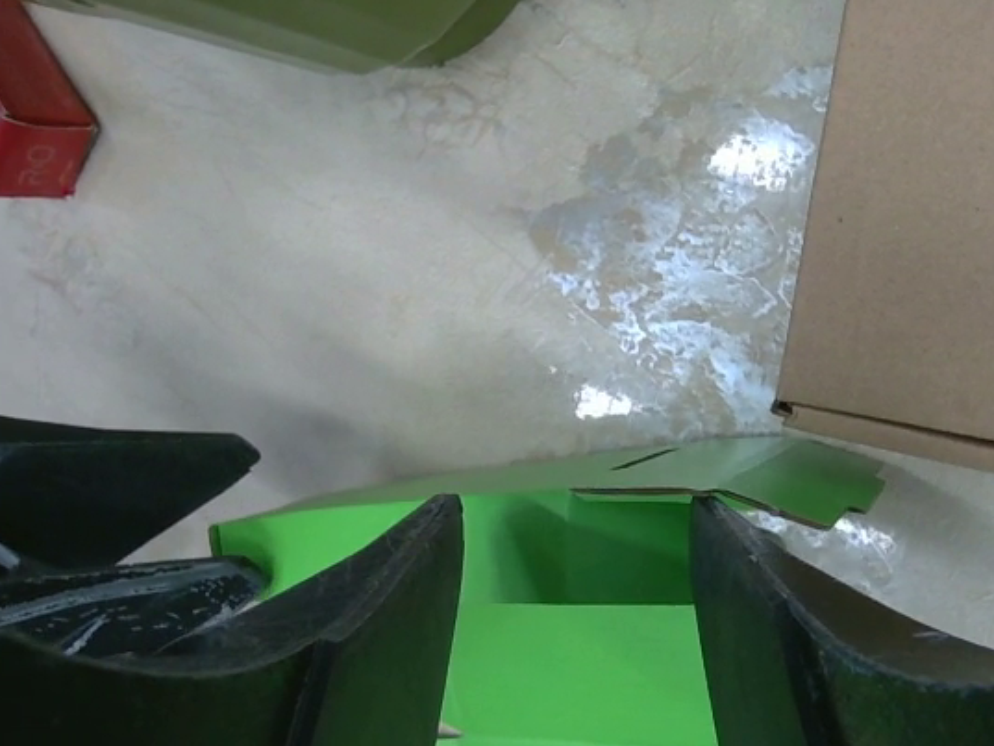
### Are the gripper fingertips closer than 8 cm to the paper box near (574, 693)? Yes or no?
no

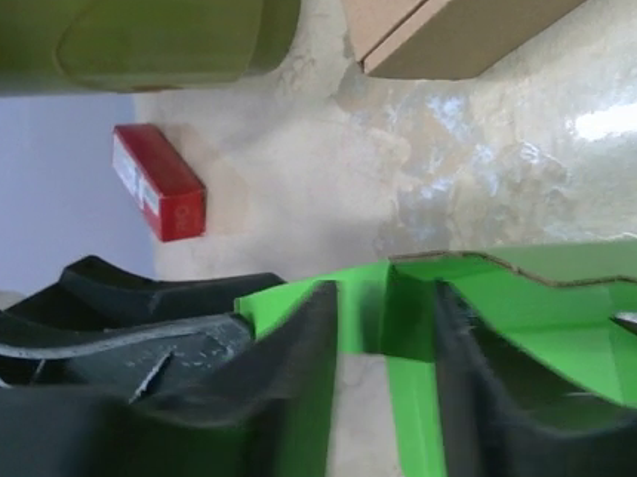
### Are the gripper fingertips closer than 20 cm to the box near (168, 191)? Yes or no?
no

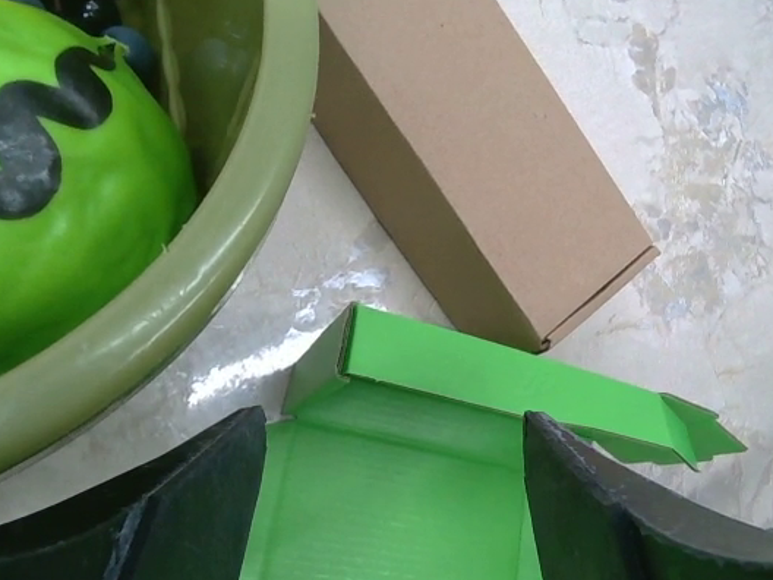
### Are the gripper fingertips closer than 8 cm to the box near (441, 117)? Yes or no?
no

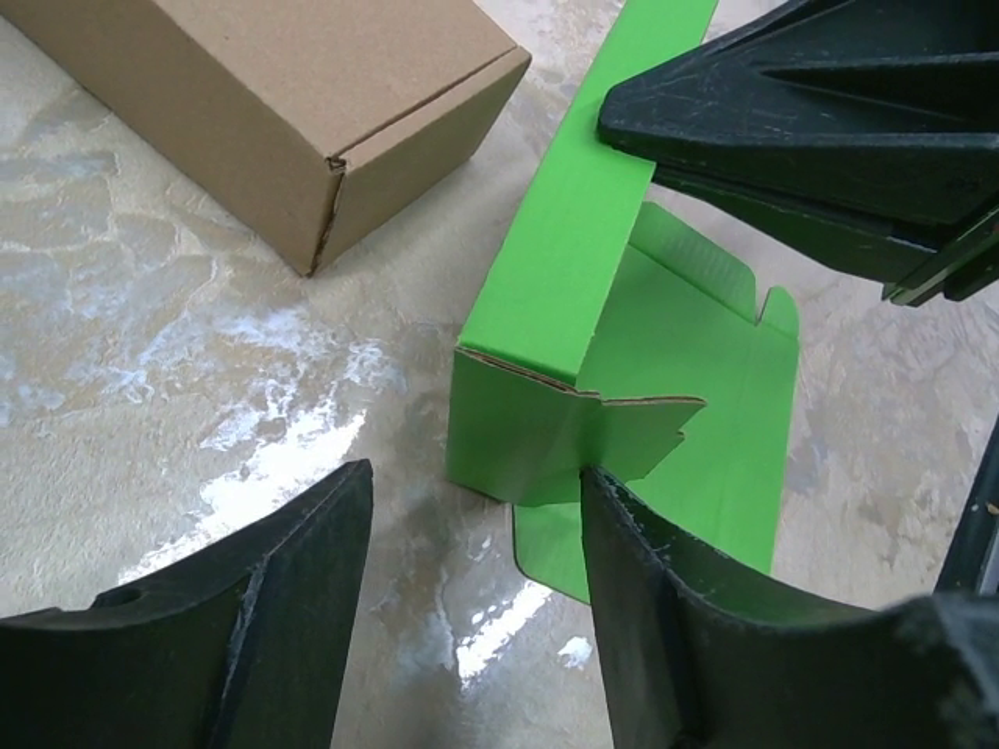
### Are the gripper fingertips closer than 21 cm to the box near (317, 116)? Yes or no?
yes

